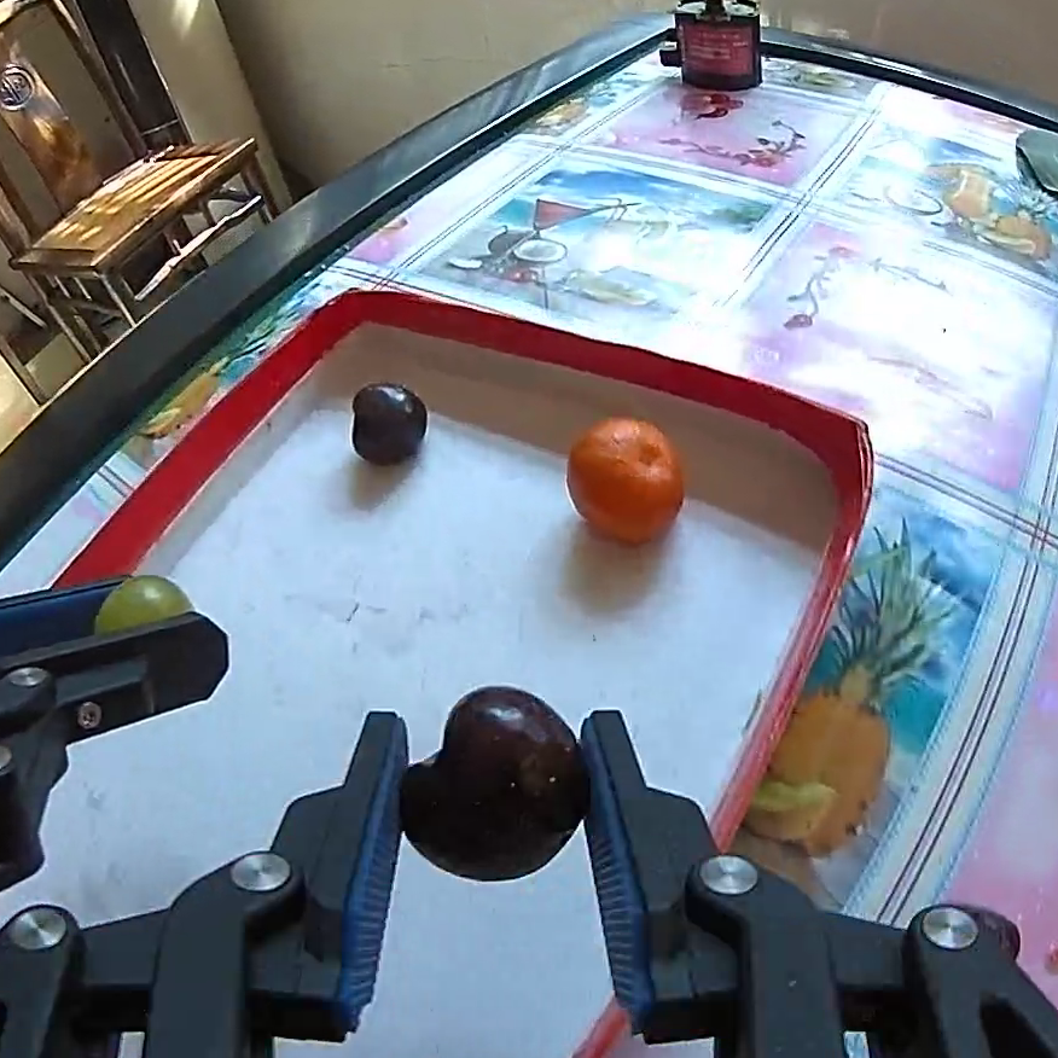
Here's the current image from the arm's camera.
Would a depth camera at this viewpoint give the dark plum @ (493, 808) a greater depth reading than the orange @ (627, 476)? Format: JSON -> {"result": "no"}
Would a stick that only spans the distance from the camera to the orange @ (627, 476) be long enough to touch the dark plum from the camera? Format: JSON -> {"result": "yes"}
